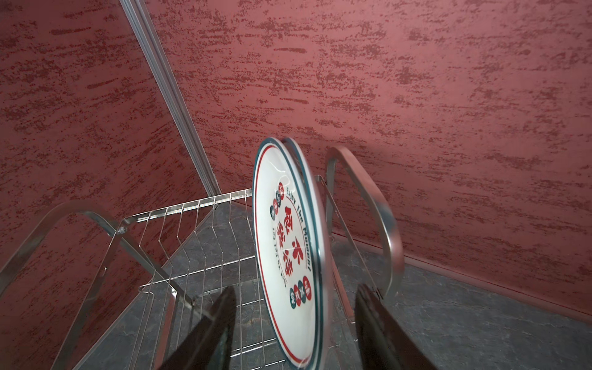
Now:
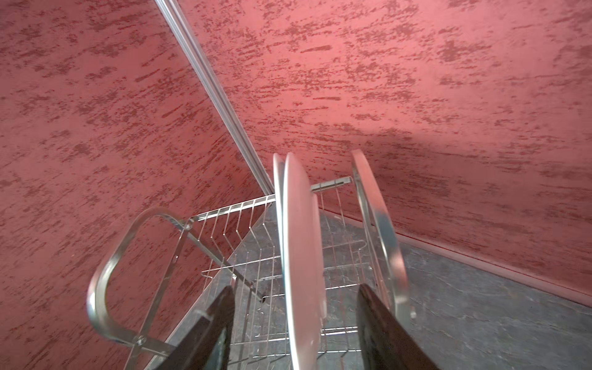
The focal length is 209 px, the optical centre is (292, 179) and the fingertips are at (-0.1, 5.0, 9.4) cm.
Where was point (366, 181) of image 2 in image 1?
[357, 171]
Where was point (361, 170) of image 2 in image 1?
[351, 162]
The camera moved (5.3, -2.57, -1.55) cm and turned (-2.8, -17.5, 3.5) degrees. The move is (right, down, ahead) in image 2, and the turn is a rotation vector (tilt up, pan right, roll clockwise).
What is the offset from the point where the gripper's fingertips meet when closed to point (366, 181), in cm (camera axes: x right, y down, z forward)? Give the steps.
Same point in image 1: (357, 171)
Lens distortion: small
With the camera's turn undone = (357, 171) rotated by (2.8, 17.5, -3.5) degrees = (436, 152)
Parallax in x = 436 − 366 = 70 px
Pixels from centre = 436 − 292 = 144 px
Depth = (focal length × move right − pixels from centre × move ahead) / parallax = (209 × 5.3 − 144 × (-1.55)) / 70 = (1107.7 − (-223.2)) / 70 = 1330.9 / 70 = 19.0 cm
Right of the camera = (x − centre x) × depth / focal length = (366 − 292) × 19.0 / 209 = 6.7 cm
Down from the camera = (y − centre y) × depth / focal length = (181 − 179) × 19.0 / 209 = 0.2 cm
From the fingertips = (right, down, depth) − fingertips = (6.7, 0.2, 19.0) − (-0.1, 5.0, 9.4) = (6.8, -4.8, 9.6) cm
Between the fingers? no
